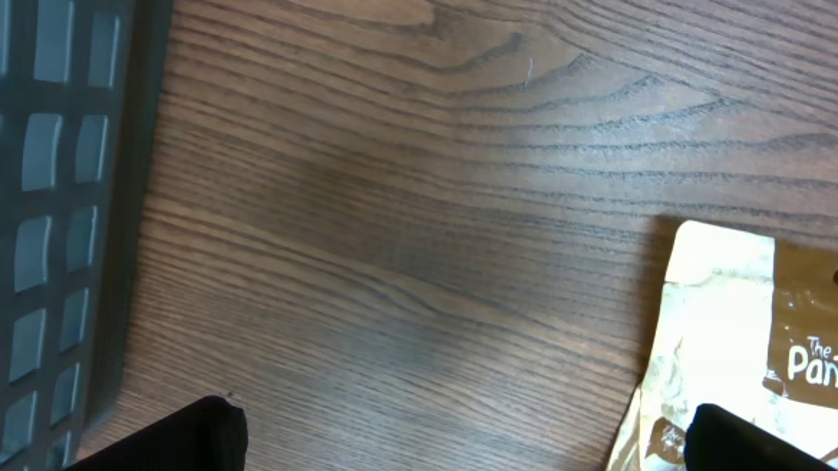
How much further along its pointing direction must the tool tip go to reach the level of the packet? No need to be exact. -> Approx. 10 cm
You're trying to reach the packet. Move left or right? -> Right
